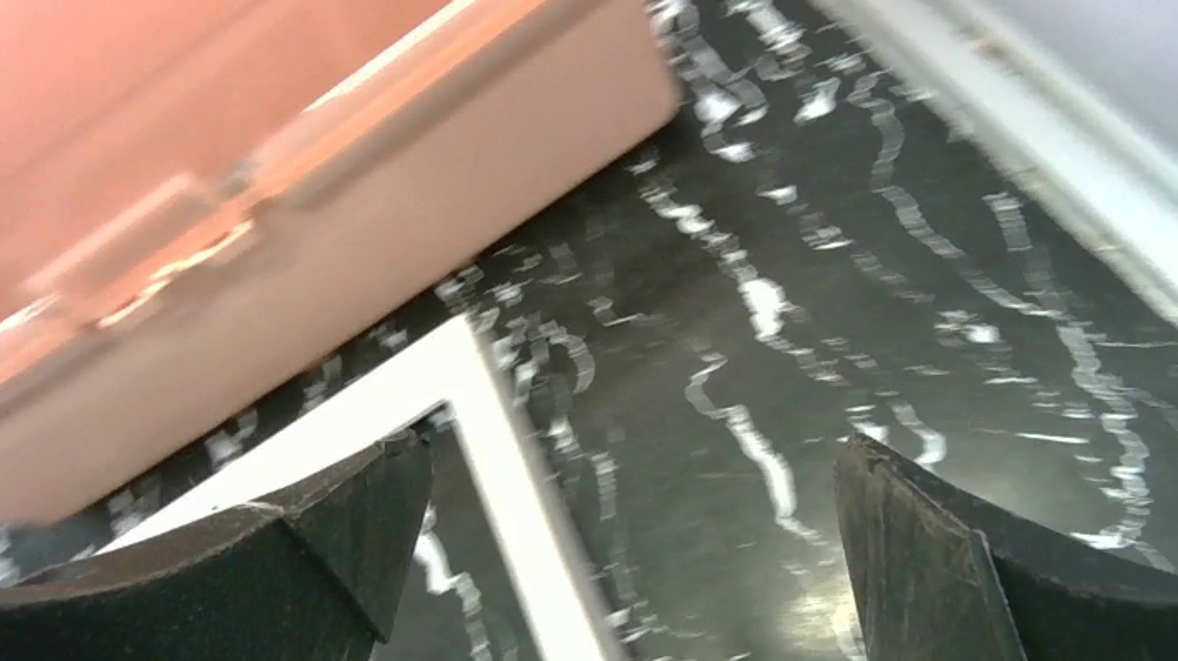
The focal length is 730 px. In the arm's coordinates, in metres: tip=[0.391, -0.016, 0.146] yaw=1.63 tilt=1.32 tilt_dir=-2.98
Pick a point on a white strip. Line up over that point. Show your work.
White strip: pixel (440, 373)
Going straight down, the gripper lands at: (765, 552)
Offset right in the image ~ -0.136 m
Offset up in the image ~ 0.083 m
Image right, in the arm's axes = (cos(yaw), sin(yaw)) = (cos(1.63), sin(1.63)) = (-0.059, 0.998)
Image up, in the arm's axes = (-sin(yaw), cos(yaw)) = (-0.998, -0.059)
Move = offset right * image right + offset up * image up = -0.136 * (-0.059, 0.998) + 0.083 * (-0.998, -0.059) = (-0.075, -0.141) m
New position = tip + move = (0.391, -0.016) + (-0.075, -0.141) = (0.316, -0.157) m
Distance to move = sqrt((-0.075)**2 + (-0.141)**2) = 0.160 m
Lined up already (within 0.02 m)? 0.160 >= 0.02, so no
